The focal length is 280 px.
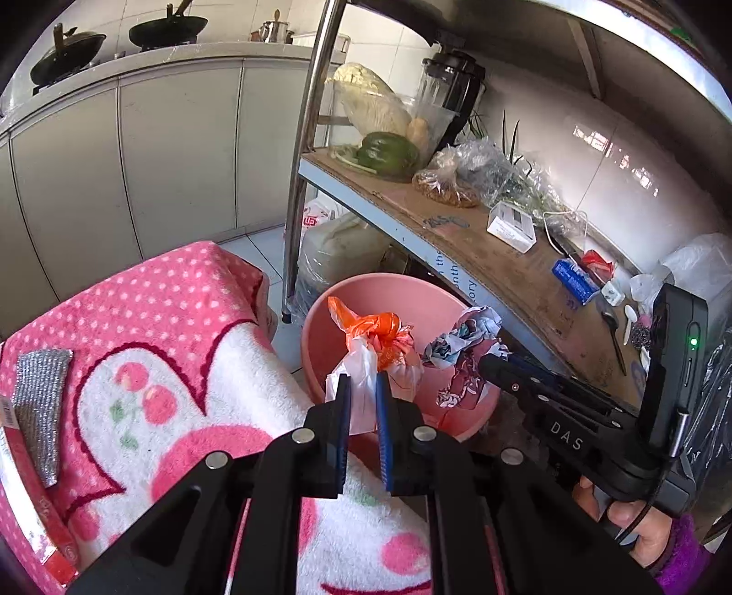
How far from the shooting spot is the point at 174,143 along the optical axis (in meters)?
0.606

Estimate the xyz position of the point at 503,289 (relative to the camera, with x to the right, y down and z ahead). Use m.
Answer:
(0.163, -0.025, 0.299)

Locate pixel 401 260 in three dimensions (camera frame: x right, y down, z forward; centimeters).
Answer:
(9.8, -13.2, 71.7)

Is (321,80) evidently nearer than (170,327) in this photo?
No

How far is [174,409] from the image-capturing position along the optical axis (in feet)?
0.530

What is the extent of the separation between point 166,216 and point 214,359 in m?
0.874

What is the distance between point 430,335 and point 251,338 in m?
0.269

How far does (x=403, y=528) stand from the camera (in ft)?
0.445

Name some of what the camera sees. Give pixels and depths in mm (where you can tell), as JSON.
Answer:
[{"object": "green pepper", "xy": [389, 154], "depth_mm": 417}, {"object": "knotted plastic bag", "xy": [380, 353], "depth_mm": 143}, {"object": "silver mesh pouch", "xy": [39, 403]}, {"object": "pink dotted cloth", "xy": [174, 302], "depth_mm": 216}, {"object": "metal shelf", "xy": [458, 229], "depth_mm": 360}]

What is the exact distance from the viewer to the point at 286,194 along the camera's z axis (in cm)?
106.8

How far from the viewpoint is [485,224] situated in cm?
39.4

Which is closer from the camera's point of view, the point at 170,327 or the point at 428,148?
the point at 170,327

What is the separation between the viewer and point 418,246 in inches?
14.78

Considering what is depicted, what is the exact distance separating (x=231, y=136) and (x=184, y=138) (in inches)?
6.52

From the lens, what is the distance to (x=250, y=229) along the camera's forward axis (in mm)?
1066

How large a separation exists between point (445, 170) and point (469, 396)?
35.4cm

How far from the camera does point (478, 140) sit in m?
0.394

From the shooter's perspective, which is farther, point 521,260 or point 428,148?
point 428,148
